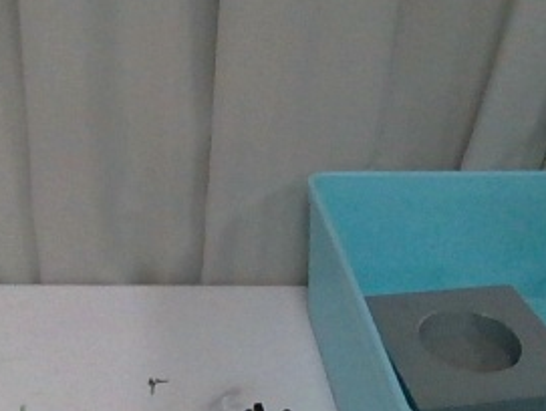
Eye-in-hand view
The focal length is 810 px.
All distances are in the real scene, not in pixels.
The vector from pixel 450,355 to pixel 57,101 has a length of eleven inches.
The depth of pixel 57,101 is nineteen inches.
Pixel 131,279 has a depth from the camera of twenty-three inches.
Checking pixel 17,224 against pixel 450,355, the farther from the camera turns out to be pixel 17,224.
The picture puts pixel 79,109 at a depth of nineteen inches.
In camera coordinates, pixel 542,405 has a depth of fifteen inches.
